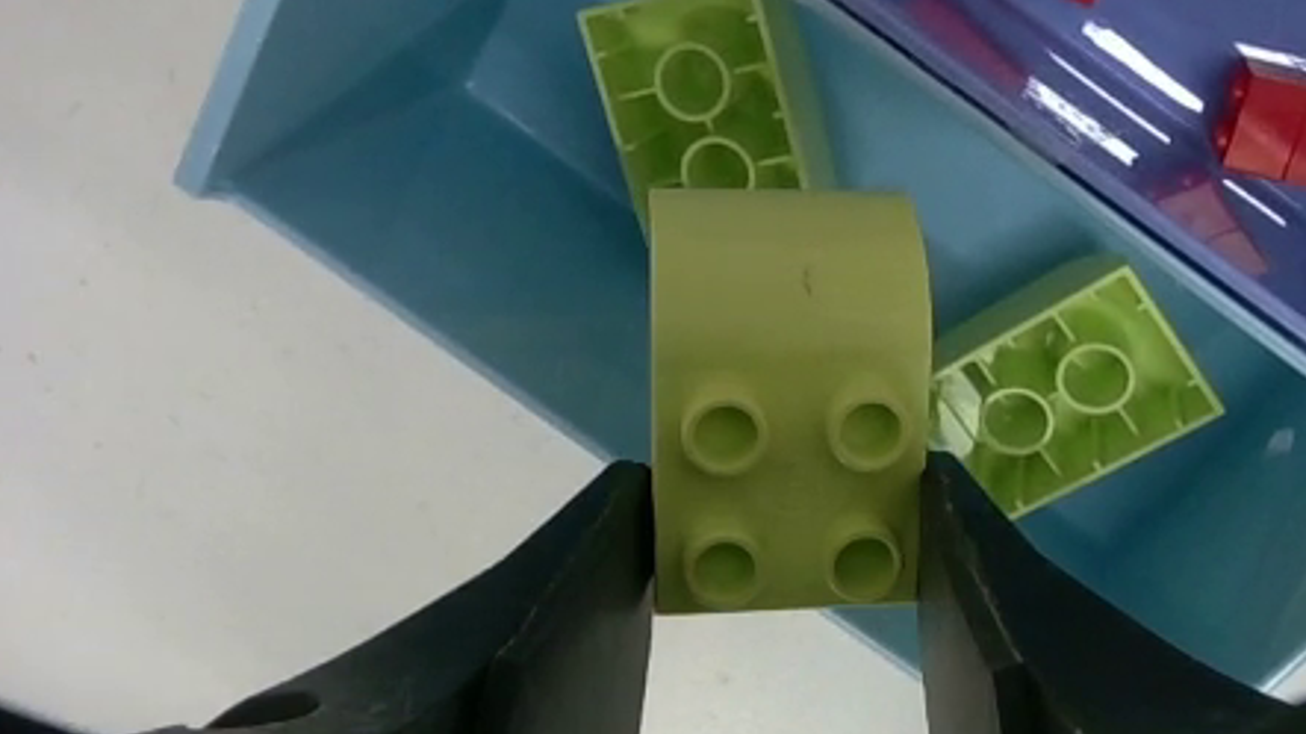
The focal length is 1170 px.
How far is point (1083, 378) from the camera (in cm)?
20.2
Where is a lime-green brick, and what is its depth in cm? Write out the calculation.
Pixel: (1068, 381)
Endpoints: (1010, 300), (1106, 472)
Span in the image = √((1106 - 1010)² + (472 - 300)²) = 197 px
Physical span ≈ 3.5 cm
Depth = focal length · physical span / span in the image = 1170 · 3.5 / 197 = 20.8 cm
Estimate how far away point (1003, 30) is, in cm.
19.3
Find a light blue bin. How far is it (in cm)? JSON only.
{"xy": [405, 116], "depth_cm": 20.6}
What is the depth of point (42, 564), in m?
0.30
